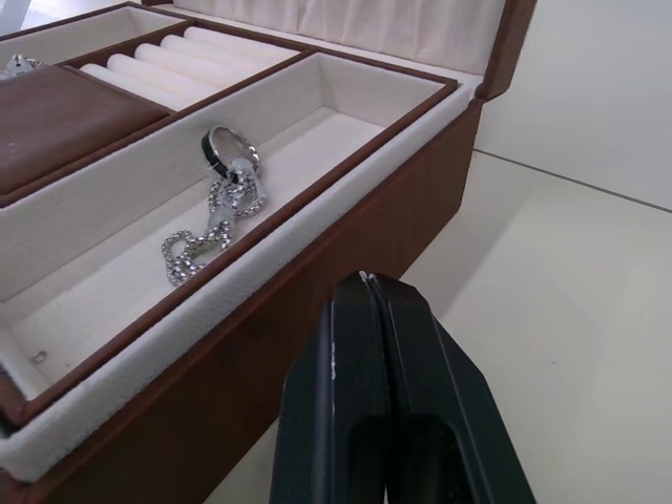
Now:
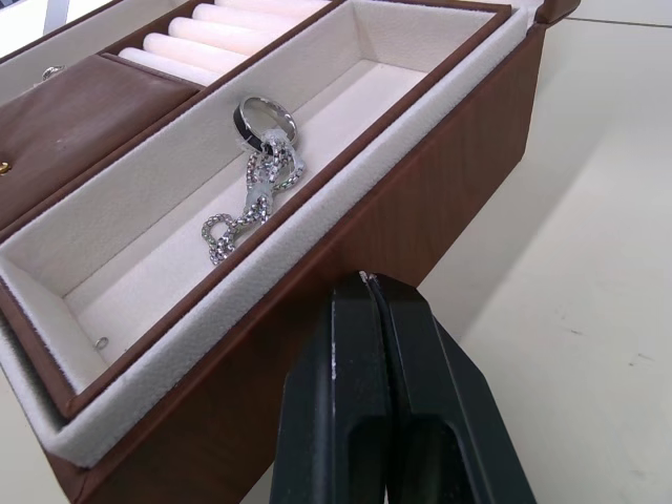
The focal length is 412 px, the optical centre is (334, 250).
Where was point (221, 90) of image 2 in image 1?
[191, 117]
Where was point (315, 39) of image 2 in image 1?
[284, 83]
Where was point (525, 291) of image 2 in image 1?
[459, 326]
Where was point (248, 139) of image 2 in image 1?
[214, 165]
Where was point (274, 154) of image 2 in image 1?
[239, 182]
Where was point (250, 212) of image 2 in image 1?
[211, 234]
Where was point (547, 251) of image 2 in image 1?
[477, 291]
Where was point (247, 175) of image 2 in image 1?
[209, 200]
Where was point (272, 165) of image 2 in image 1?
[236, 192]
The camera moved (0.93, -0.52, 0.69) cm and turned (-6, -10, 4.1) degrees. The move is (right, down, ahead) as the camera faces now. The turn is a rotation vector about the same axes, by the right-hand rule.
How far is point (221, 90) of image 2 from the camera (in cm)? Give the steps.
Match in image 1: (191, 117)
Lens distortion: small
Without the rotation = (191, 117) rotated by (6, 10, -4.1) degrees = (253, 83)
Disparity in x = 253 − 221 = 32 px
Pixels from centre = 253 − 334 = -81 px
Depth = (focal length × move right − pixels from centre × move ahead) ÷ disparity = (412 × 0.93 − (-81) × 0.69) ÷ 32 = (383.16 − (-55.89)) ÷ 32 = 439.05 ÷ 32 = 13.7 cm
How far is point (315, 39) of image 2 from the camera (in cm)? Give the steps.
Match in image 1: (284, 83)
Lens distortion: small
Without the rotation = (284, 83) rotated by (6, 10, -4.1) degrees = (342, 34)
Disparity in x = 342 − 315 = 27 px
Pixels from centre = 342 − 334 = 8 px
Depth = (focal length × move right − pixels from centre × move ahead) ÷ disparity = (412 × 0.93 − 8 × 0.69) ÷ 27 = (383.16 − 5.52) ÷ 27 = 377.64 ÷ 27 = 14.0 cm
